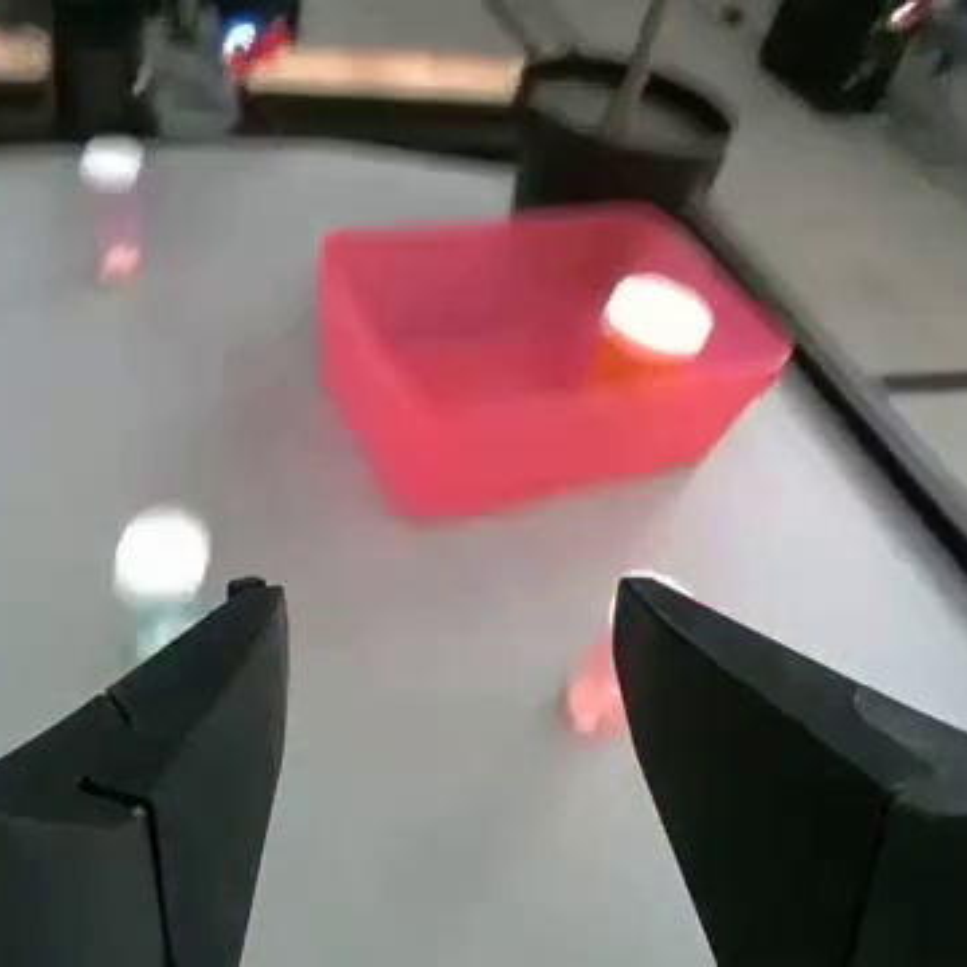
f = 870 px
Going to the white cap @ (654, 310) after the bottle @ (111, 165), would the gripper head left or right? Right.
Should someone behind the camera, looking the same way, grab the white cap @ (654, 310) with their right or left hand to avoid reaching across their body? Right.
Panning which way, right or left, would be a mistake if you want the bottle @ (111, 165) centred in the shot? Right.
